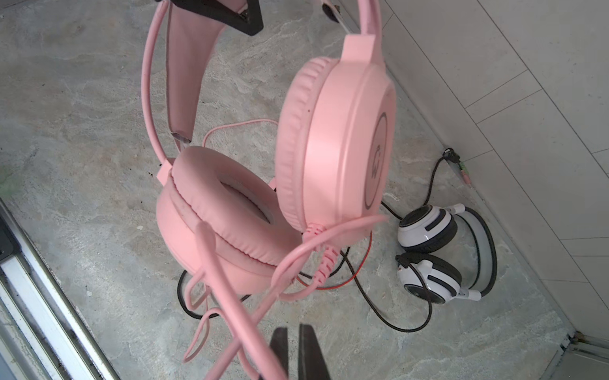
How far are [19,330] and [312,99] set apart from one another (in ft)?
1.671

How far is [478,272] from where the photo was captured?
1.881 feet

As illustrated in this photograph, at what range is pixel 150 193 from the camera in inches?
17.07

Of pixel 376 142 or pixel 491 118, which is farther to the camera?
pixel 491 118

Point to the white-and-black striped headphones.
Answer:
(436, 256)

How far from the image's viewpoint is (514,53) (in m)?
0.448

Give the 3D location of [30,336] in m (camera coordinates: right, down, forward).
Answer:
(-0.386, 0.191, 0.353)

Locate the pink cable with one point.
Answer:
[244, 329]

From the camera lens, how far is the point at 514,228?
62.2 centimetres

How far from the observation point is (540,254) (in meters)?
0.605

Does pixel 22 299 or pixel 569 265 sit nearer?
pixel 22 299

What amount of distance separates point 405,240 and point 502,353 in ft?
1.053

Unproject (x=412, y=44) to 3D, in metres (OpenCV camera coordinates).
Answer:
(0.224, -0.286, 0.571)

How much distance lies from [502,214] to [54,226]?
0.862 meters

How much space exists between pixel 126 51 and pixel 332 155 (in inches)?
20.80

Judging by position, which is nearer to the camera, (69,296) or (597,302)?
(69,296)

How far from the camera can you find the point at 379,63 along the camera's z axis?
147 millimetres

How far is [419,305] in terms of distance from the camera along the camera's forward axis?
0.526m

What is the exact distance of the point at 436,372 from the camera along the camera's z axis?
1.670 feet

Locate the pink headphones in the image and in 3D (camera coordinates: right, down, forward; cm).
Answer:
[337, 153], at (1.5, -1.6, 12.5)
